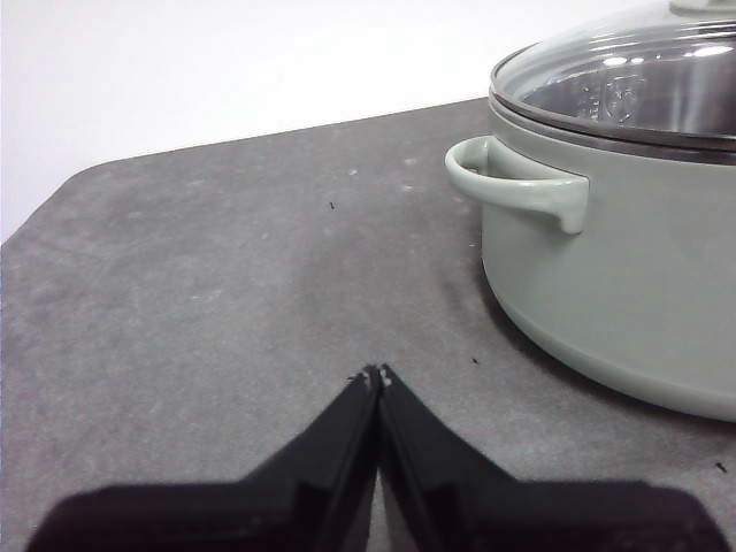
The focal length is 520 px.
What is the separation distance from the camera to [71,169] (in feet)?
2.424

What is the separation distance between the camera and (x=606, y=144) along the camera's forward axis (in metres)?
0.199

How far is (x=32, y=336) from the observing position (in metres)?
0.392

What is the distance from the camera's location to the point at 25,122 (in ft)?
2.288

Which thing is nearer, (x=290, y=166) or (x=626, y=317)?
(x=626, y=317)

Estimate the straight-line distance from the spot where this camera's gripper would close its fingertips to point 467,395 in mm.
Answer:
164

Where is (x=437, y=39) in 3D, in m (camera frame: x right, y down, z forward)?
(0.084, -0.327, 0.723)

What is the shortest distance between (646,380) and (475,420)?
0.083 metres

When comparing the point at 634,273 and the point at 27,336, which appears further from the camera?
the point at 27,336

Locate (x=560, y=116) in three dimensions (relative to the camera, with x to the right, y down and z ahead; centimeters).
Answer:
(7.6, -6.6, 21.7)

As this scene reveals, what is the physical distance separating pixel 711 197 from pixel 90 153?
0.769 metres

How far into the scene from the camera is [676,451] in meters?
0.238

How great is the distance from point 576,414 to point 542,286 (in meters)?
0.068

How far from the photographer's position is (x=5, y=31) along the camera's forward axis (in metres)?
0.644

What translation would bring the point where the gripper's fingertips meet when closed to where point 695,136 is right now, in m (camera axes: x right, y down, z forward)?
(0.109, -0.075, 0.046)

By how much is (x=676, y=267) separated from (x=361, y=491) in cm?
15.7

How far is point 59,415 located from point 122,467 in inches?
2.81

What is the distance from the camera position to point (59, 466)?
0.926 ft

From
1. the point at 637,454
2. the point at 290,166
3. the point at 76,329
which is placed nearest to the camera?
the point at 637,454

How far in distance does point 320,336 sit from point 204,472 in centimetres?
11.1

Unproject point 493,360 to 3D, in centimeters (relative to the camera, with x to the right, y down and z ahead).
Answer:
(6.8, 4.9, 30.4)

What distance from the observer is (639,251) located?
20.5 cm

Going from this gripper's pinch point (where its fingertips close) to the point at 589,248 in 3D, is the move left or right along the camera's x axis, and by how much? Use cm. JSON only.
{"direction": "right", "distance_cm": 9.0}

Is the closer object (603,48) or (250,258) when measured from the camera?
(603,48)

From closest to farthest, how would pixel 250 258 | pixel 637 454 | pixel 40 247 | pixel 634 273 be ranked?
pixel 634 273, pixel 637 454, pixel 250 258, pixel 40 247

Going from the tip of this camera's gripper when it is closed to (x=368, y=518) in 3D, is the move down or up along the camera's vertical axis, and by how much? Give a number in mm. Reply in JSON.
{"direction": "down", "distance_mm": 27}

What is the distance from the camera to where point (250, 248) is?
463 mm
